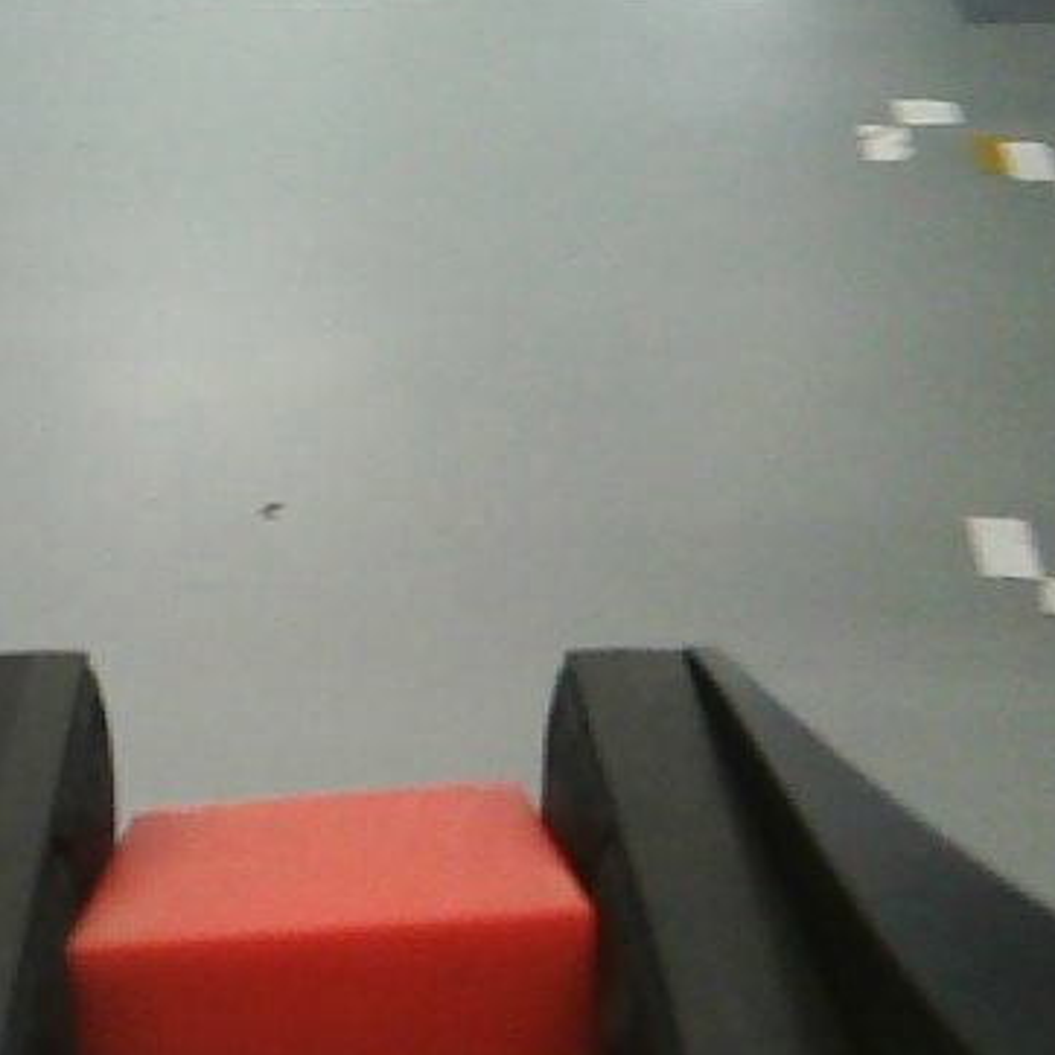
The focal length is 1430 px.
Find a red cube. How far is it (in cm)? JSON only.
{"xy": [368, 948], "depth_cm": 9.7}
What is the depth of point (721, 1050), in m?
0.082
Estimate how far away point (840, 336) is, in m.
1.465
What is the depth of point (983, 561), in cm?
126.9
